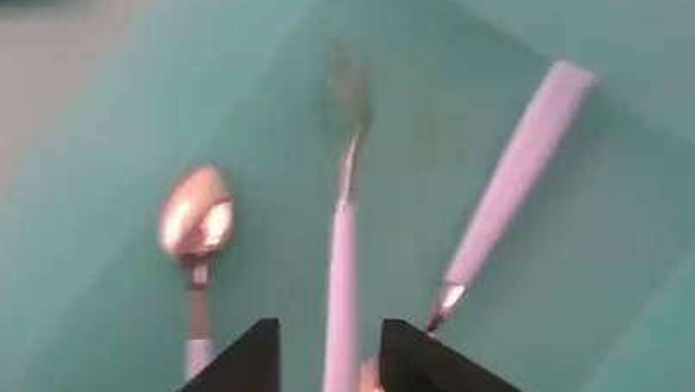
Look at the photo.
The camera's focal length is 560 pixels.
* **camera-to-point at (626, 33) distance:** 229 millimeters
* **point-to-point distance the point at (182, 151)–the point at (477, 356):** 139 millimeters
* **the point at (505, 141) depth (from camera):** 221 millimeters
